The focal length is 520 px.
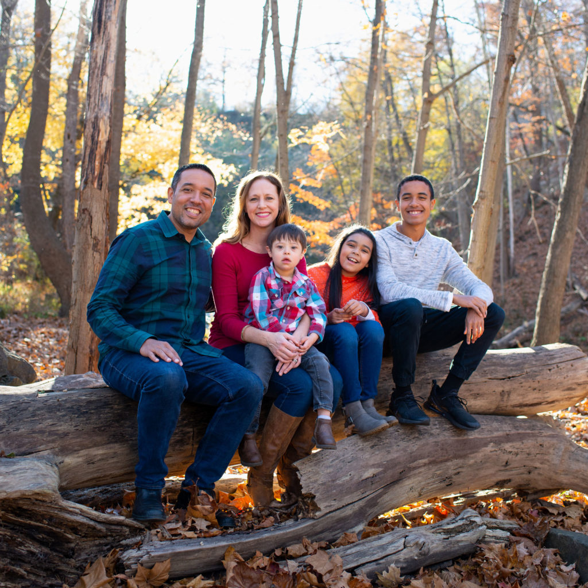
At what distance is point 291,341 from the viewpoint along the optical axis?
344 cm

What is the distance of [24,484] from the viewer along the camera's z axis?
262cm

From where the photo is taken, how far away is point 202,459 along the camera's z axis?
10.6 ft

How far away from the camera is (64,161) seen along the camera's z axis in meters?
13.4

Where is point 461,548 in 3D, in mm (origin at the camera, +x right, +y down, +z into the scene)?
(1083, 1639, 3363)

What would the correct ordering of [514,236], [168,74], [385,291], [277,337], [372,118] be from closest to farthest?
1. [277,337]
2. [385,291]
3. [372,118]
4. [168,74]
5. [514,236]

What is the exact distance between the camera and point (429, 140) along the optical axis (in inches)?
865

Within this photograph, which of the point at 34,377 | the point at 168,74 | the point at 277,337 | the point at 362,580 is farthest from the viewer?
the point at 168,74

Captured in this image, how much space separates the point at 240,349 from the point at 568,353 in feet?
10.6

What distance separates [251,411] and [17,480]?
1.29 meters

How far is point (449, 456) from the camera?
403 cm

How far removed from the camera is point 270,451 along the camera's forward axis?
3.49 m

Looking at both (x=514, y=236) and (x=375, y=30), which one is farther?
(x=514, y=236)

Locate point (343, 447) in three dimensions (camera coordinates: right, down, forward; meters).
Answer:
(0.34, 1.04, 3.52)

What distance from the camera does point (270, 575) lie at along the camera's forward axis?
2805mm

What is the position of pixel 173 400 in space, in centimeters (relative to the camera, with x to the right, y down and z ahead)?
(-69, 61, 299)

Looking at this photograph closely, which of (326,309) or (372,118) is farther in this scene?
(372,118)

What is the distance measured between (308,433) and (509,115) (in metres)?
19.6

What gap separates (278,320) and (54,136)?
1589cm

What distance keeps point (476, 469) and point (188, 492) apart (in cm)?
235

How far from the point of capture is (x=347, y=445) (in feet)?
11.6

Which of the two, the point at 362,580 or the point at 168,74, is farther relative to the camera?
the point at 168,74

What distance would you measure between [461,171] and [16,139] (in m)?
15.3
